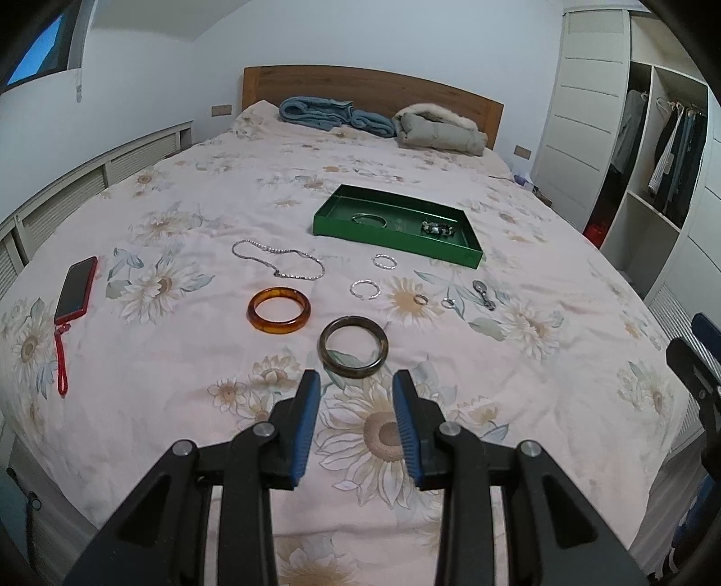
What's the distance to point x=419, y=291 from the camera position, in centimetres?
Looking through the camera, point x=419, y=291 is about 38.7 centimetres away.
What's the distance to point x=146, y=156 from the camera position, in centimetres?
Looking through the camera, point x=146, y=156 is about 117.0 centimetres away.
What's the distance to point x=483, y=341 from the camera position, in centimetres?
Looking through the camera, point x=483, y=341 is about 32.7 centimetres away.
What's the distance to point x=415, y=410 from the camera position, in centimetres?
Looking through the camera, point x=415, y=410 is about 8.8 centimetres away.
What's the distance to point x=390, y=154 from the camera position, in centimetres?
Looking through the camera, point x=390, y=154 is about 114.0 centimetres away.
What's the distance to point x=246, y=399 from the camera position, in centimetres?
Looking through the camera, point x=246, y=399 is about 23.9 centimetres away.
